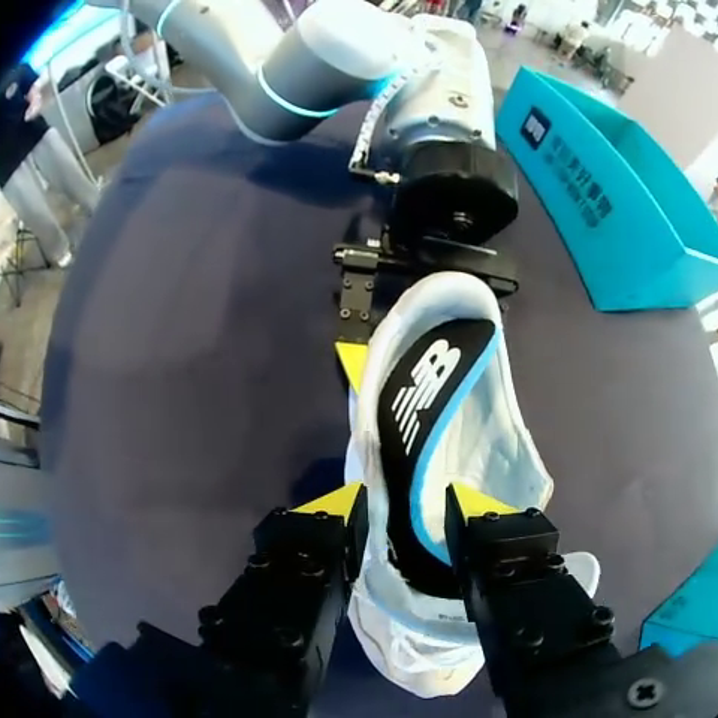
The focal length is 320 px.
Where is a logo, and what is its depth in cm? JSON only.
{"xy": [436, 367], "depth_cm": 15.1}
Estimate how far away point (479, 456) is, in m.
0.182
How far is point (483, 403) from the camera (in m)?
0.180
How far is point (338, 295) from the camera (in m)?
0.259
